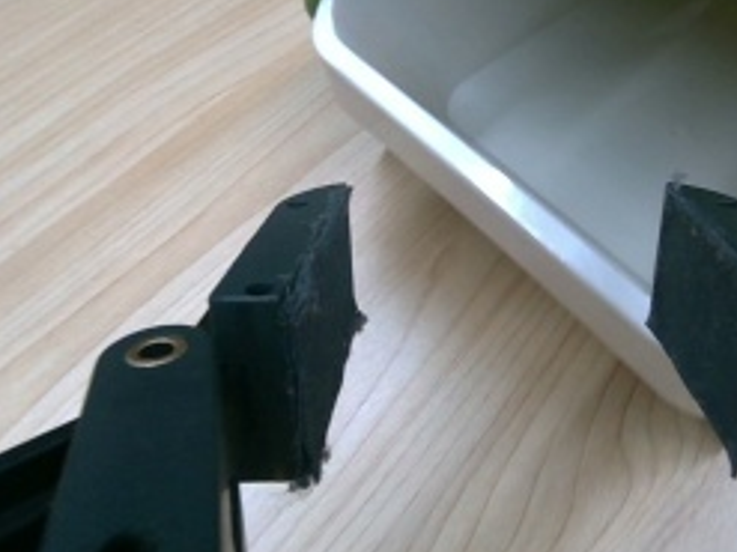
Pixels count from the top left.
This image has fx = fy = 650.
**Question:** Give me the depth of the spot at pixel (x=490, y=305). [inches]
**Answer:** 7.3in

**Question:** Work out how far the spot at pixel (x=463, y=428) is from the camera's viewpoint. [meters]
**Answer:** 0.170m

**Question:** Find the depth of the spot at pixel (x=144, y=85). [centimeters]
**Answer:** 24.7cm

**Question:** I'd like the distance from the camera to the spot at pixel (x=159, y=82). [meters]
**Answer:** 0.246m

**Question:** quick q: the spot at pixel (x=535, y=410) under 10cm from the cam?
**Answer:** no

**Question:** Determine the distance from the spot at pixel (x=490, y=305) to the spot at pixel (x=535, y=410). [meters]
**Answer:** 0.033m

